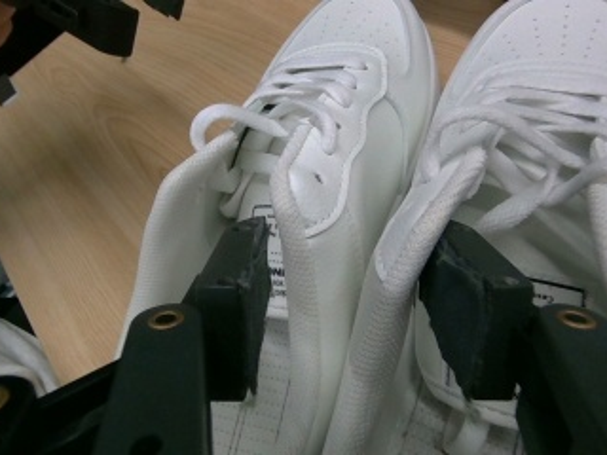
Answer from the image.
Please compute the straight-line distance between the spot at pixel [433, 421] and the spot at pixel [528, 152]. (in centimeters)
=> Approx. 9.2 centimeters.
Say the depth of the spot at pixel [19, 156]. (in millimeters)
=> Approx. 352 millimeters.
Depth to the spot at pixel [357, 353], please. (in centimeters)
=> Approx. 9.2 centimeters.
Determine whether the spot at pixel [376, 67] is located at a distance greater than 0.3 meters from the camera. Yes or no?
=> No.
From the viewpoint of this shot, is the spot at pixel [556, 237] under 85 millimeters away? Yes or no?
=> No.
